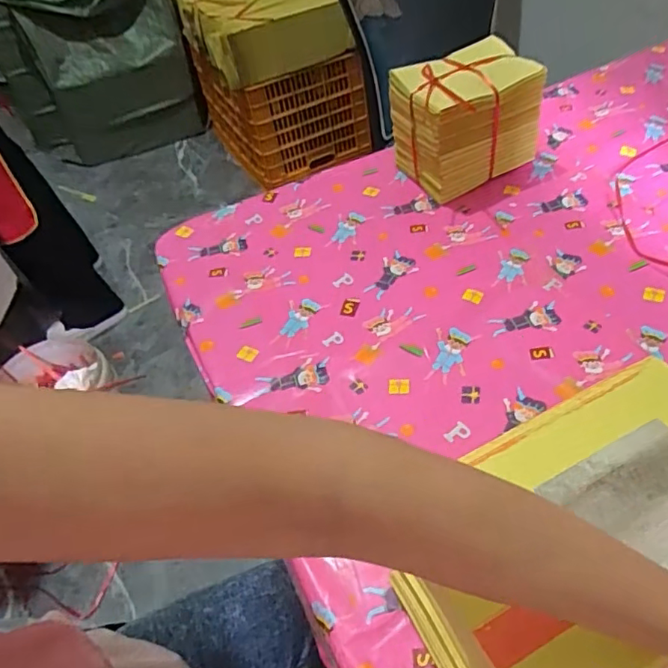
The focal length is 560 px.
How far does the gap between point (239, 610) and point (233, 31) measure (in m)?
1.646

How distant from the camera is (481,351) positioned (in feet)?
1.890

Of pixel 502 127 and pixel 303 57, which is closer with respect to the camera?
pixel 502 127

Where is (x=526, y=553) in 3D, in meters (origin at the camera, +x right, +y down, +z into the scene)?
(0.080, 0.091, 0.222)

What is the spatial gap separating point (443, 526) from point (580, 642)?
0.456 ft

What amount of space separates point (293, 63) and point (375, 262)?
142.0 cm

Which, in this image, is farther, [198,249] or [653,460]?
[198,249]

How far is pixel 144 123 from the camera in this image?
2.294 m

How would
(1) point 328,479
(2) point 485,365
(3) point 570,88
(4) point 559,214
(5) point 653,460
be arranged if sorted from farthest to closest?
(3) point 570,88, (4) point 559,214, (2) point 485,365, (5) point 653,460, (1) point 328,479

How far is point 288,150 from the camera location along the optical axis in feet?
6.485

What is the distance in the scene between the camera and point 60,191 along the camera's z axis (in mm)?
2286

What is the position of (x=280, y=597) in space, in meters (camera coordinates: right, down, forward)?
(-0.062, 0.304, 0.638)

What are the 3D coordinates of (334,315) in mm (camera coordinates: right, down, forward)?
(1, -20, 642)

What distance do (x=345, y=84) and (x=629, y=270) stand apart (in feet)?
4.801

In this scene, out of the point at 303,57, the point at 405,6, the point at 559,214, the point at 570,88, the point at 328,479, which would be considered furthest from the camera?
the point at 303,57

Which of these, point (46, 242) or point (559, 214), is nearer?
point (559, 214)

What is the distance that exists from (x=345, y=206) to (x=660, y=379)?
48.9 centimetres

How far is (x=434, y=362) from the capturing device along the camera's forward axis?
1.891ft

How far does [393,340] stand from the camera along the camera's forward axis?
0.601 m

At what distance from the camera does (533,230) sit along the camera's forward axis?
686 millimetres

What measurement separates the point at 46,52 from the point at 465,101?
1.980 m

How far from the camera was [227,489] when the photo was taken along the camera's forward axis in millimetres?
206

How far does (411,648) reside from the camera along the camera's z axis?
402 mm
